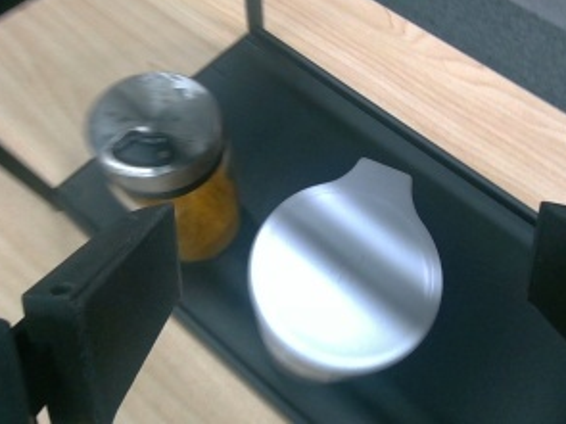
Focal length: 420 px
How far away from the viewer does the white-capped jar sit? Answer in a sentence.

Measured from the camera, the white-capped jar is 19.4 centimeters away.

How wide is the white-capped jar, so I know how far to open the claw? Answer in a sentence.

The white-capped jar measures 9.0 centimeters across.

